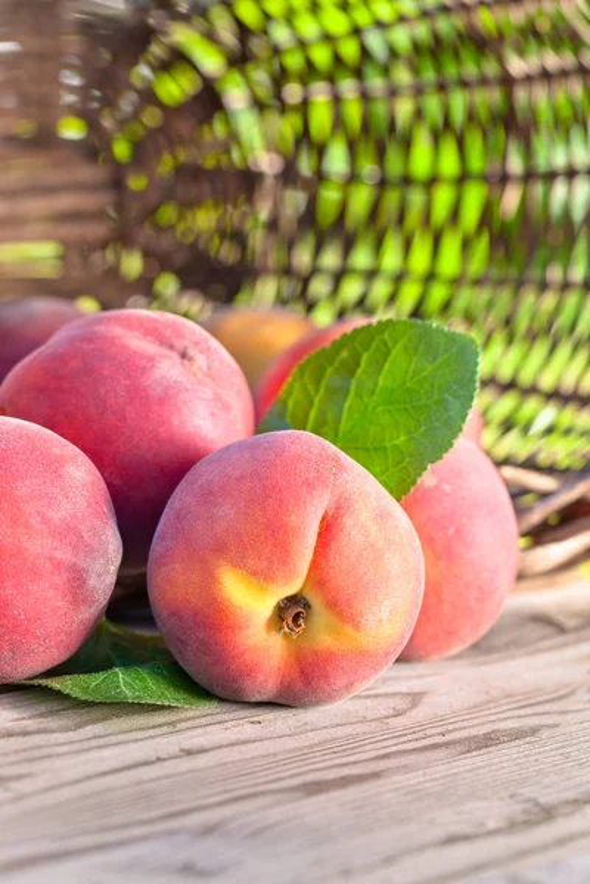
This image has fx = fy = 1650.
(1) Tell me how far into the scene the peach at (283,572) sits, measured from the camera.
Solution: 16.2 inches
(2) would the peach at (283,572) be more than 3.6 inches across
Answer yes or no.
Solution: no
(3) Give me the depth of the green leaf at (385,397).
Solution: 18.8 inches
